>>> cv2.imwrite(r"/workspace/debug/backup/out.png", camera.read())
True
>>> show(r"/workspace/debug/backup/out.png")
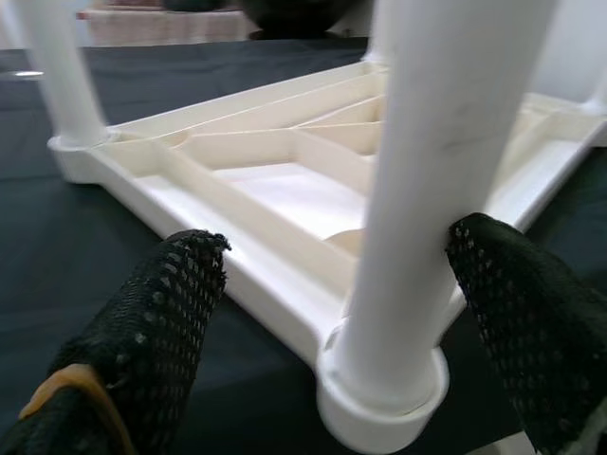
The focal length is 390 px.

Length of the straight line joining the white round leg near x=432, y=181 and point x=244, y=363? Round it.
approximately 13 centimeters
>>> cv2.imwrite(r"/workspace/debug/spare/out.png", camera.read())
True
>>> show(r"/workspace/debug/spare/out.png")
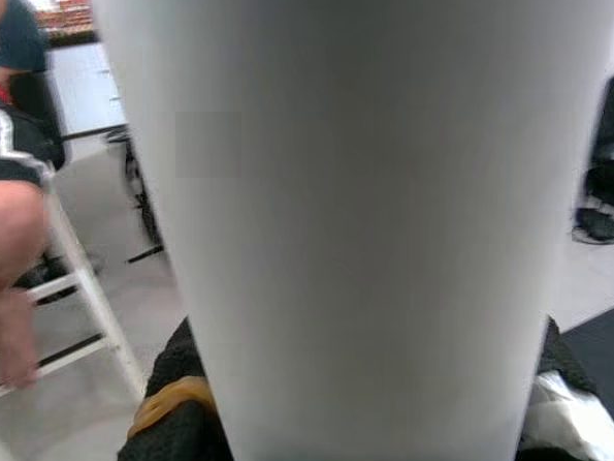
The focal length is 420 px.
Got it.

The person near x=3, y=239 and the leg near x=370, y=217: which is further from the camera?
the person
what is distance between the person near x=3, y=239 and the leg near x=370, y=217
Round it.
approximately 86 centimeters
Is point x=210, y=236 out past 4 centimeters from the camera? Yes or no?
yes
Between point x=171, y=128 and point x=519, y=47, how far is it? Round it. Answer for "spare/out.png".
approximately 6 centimeters
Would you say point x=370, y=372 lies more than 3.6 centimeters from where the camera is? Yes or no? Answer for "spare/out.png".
yes
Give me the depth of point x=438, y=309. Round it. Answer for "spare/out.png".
approximately 7 centimeters
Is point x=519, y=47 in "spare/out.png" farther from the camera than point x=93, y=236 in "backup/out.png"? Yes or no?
no
